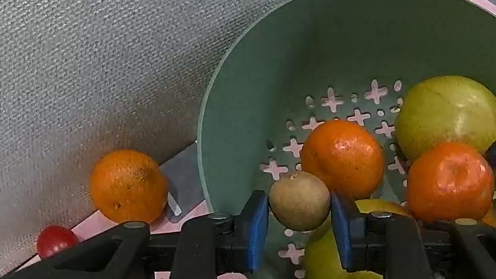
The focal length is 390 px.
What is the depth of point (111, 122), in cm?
19.7
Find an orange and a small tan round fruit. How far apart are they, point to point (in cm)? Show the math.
Orange: pixel (340, 153), depth ~ 19.0 cm
Small tan round fruit: pixel (300, 199), depth ~ 14.0 cm
Offset in the image plane ~ 2.2 cm
Depth offset = 19.0 - 14.0 = 5.0 cm
Straight-line distance = sqrt(offset in the image plane**2 + depth offset**2) = sqrt(2.2**2 + 5.0**2) = 5.5 cm
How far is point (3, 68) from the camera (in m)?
0.146
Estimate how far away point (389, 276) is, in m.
0.074
